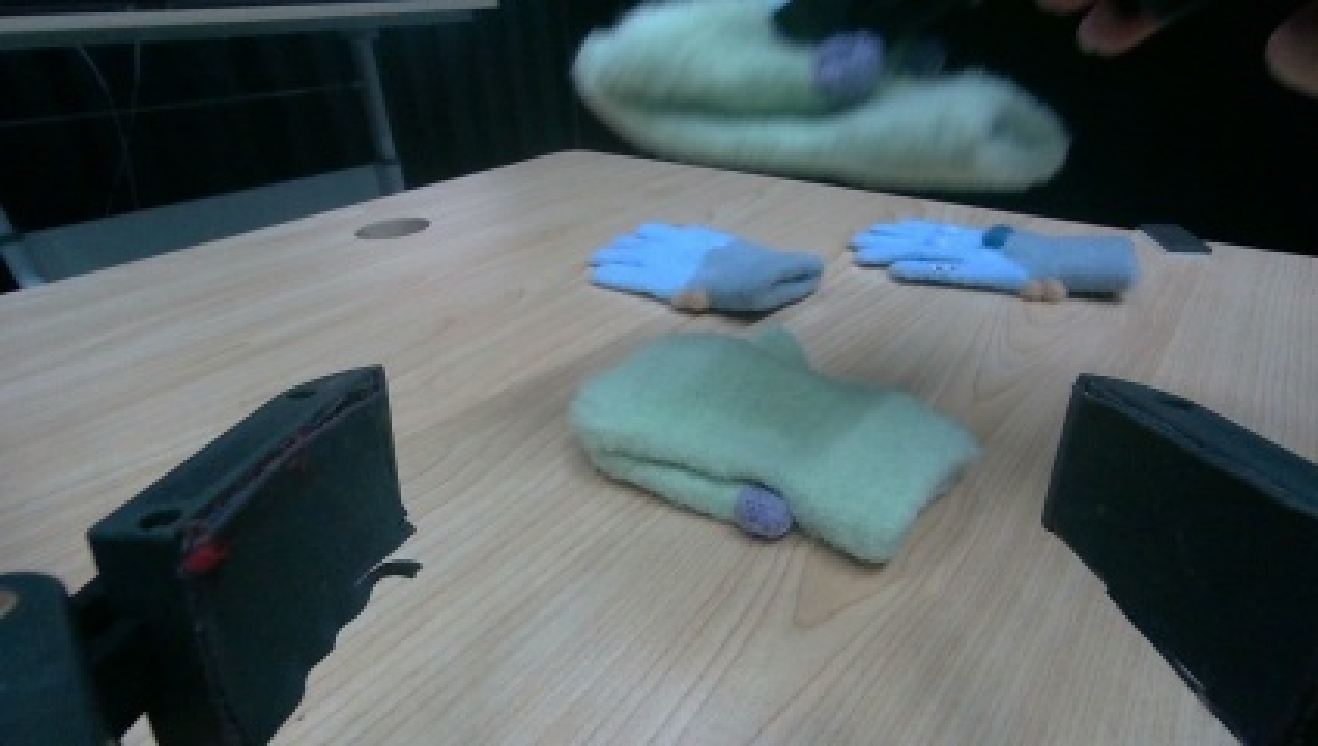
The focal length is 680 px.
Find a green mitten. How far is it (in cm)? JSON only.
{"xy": [710, 424], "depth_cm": 20.2}
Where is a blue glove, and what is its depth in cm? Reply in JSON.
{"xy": [688, 265], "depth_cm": 34.7}
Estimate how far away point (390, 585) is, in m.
0.178
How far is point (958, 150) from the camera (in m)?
0.148
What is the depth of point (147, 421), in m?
0.256
